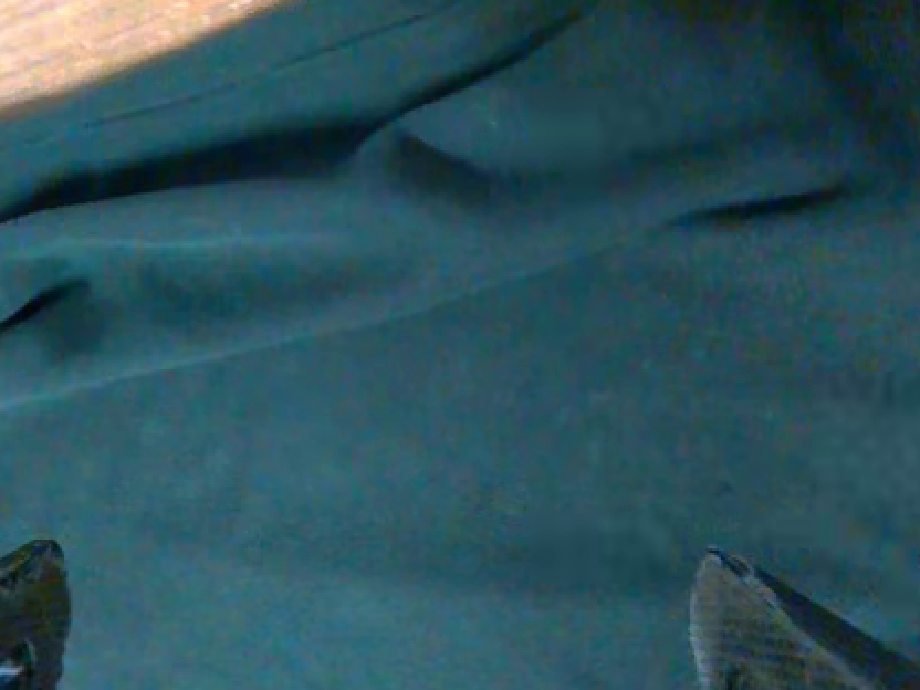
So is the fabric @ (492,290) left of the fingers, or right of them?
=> right
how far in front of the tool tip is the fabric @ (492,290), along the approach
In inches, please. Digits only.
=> 5.0
